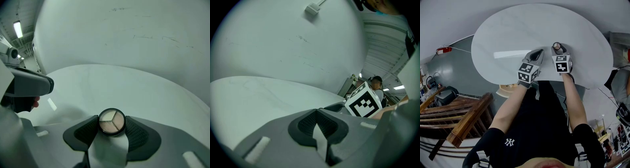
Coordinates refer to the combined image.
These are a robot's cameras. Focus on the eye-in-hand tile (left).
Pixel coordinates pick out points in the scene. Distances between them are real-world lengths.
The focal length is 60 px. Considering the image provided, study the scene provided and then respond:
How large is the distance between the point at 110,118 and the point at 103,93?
0.274ft

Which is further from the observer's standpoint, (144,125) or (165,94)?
(165,94)

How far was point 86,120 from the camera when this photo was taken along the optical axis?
0.290 ft

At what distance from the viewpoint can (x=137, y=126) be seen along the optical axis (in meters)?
0.061

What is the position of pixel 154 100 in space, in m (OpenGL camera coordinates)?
(0.131, -0.044, -0.125)

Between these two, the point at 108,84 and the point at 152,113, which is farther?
the point at 108,84

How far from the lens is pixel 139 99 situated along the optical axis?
13.9 centimetres

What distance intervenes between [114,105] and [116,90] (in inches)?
2.10

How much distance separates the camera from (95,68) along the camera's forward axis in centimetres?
35.2

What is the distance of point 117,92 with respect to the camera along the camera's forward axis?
6.84 inches

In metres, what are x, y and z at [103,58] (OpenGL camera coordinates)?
(-0.014, 0.163, -0.378)

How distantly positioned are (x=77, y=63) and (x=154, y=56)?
59.0cm

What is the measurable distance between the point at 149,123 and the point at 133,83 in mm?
154

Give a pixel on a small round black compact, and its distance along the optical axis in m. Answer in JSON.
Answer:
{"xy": [112, 121], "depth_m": 0.098}

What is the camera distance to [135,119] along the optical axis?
3.12 inches

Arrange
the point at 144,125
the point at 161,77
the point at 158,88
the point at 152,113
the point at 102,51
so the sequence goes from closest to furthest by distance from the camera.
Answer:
1. the point at 144,125
2. the point at 152,113
3. the point at 158,88
4. the point at 161,77
5. the point at 102,51

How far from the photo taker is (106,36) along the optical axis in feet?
0.938

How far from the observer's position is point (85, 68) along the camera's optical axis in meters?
0.384
